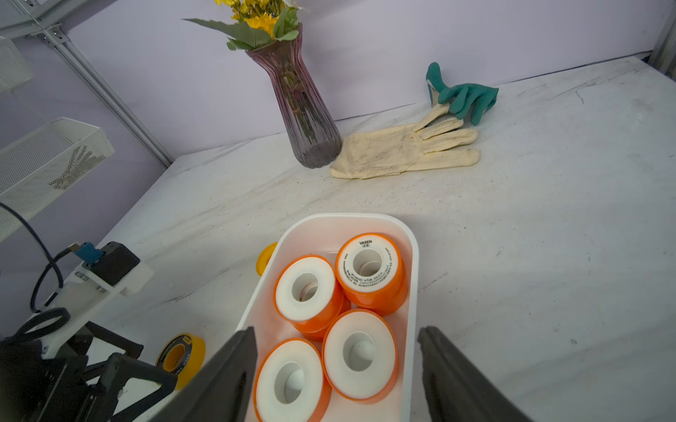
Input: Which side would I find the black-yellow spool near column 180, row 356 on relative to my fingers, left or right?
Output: left
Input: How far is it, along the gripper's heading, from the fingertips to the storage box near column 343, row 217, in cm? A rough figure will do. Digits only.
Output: 19
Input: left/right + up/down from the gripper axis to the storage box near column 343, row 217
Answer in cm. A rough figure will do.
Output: right: 1, then down: 5
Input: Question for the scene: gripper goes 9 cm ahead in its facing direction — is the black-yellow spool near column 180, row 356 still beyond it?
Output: Yes.
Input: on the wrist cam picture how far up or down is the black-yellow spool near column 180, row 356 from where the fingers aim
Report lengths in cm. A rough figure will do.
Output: down: 20
